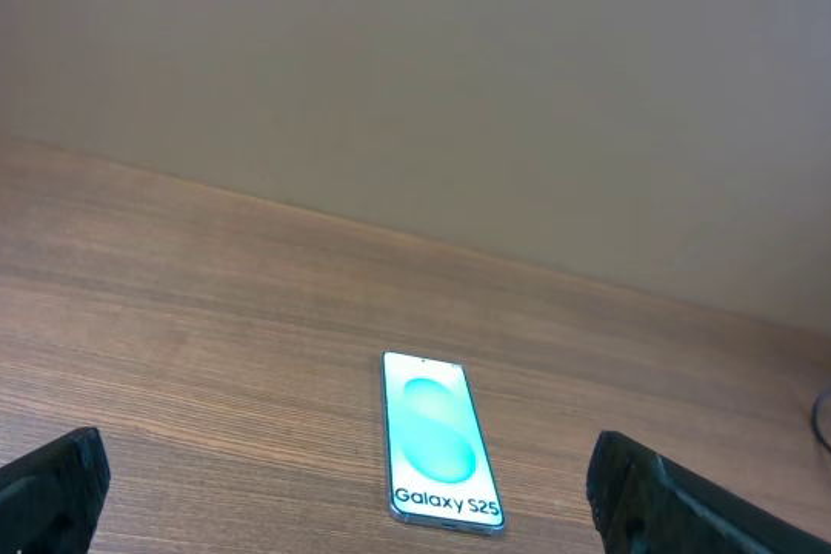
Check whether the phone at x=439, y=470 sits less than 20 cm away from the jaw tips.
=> no
